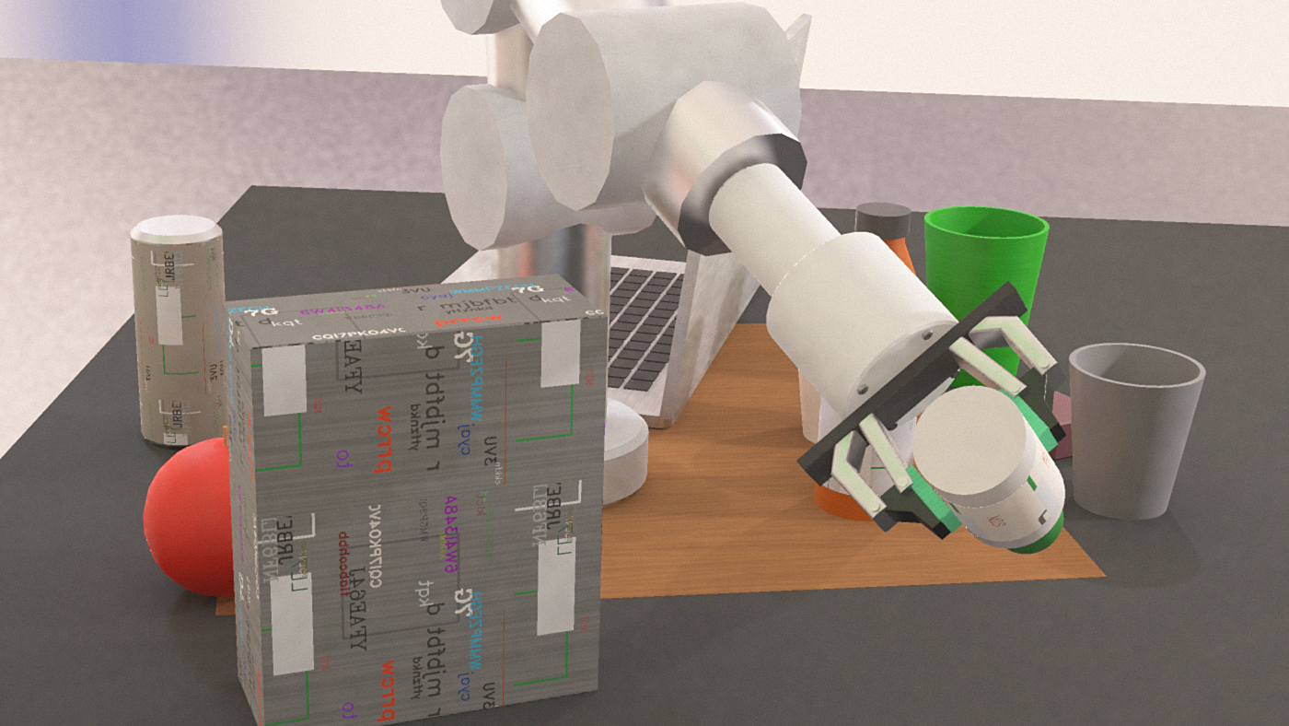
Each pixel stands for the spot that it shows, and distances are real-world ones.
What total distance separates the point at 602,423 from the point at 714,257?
39.6cm

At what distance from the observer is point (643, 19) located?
87.1cm

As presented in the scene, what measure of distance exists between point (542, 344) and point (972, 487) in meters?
0.211

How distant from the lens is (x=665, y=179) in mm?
853

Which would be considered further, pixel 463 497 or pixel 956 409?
pixel 463 497

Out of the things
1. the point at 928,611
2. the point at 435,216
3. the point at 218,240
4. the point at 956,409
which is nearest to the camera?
the point at 956,409

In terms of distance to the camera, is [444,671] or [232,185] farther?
[232,185]

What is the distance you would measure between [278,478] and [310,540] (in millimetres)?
33

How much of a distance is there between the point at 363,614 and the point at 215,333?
1.170 feet

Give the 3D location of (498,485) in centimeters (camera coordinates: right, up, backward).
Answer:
(-6.4, -5.4, -85.0)

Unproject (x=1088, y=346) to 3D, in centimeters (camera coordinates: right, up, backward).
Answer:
(26.1, 0.9, -113.7)

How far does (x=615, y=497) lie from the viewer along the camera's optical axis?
1.103 meters

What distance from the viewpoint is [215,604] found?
3.200 ft

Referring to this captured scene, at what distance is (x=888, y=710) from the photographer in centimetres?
89.6

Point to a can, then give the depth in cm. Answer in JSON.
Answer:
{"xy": [179, 329], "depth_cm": 113.6}

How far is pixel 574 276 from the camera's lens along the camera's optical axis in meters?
1.071

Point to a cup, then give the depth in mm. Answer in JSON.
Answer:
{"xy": [1130, 426], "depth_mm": 1086}

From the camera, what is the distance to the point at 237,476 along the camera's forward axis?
2.794 ft

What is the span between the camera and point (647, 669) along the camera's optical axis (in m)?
0.926
